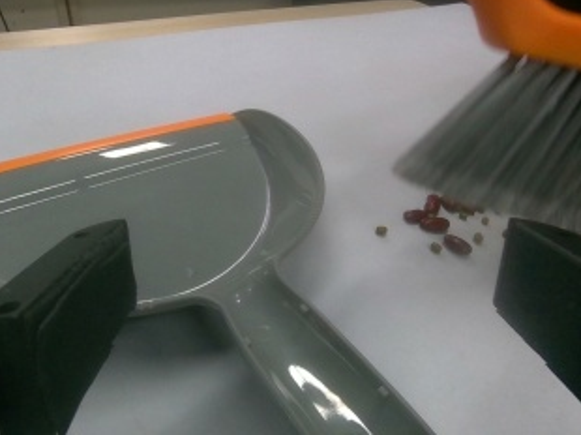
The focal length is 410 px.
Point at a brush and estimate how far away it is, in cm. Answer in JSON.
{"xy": [546, 150], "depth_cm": 15.3}
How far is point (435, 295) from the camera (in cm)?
19.0
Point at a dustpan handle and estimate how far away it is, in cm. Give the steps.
Location: (336, 396)
Endpoints: (283, 408), (349, 344)
Size in the image = √((349 - 283)² + (408 - 344)²) = 92 px
True size ≈ 2.7 cm
Distance from the camera = focal length · true size / size in the image = 410 · 2.7 / 92 = 12.0 cm
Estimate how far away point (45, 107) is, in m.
0.266
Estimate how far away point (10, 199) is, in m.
0.195
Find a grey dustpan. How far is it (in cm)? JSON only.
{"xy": [210, 186], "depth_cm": 22.3}
